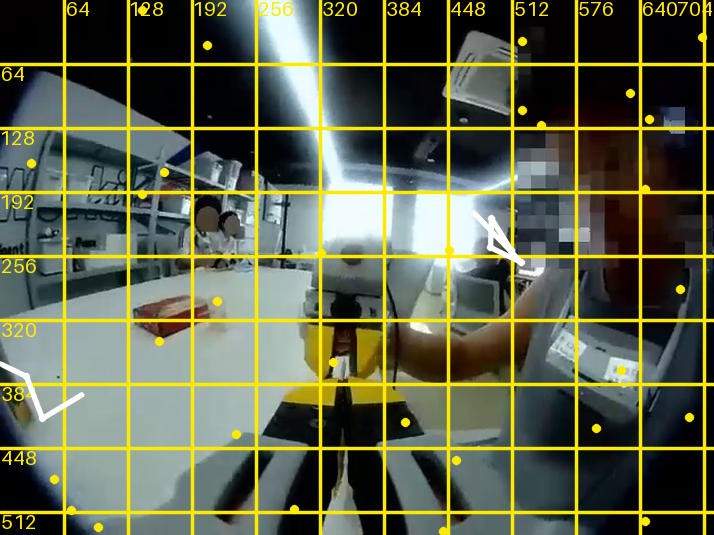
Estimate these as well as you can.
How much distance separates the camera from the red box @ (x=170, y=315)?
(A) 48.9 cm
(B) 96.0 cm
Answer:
(A) 48.9 cm
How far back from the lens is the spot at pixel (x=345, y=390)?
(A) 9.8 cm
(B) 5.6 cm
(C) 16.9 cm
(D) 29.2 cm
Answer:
(A) 9.8 cm
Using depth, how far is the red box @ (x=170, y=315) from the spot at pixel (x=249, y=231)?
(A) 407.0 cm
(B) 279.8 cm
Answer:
(A) 407.0 cm
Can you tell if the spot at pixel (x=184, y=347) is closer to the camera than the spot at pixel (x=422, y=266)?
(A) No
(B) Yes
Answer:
(B) Yes
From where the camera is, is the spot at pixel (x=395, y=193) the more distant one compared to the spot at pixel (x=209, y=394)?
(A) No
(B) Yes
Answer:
(B) Yes
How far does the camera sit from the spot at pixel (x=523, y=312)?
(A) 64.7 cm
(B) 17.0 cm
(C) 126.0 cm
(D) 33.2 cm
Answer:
(D) 33.2 cm
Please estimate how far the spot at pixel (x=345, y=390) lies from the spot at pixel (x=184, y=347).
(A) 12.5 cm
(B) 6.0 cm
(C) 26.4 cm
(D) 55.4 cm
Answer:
(D) 55.4 cm
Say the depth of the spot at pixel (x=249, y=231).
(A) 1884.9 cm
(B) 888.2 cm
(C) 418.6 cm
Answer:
(C) 418.6 cm
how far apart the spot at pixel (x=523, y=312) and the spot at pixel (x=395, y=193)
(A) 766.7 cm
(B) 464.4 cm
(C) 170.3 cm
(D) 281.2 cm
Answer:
(B) 464.4 cm
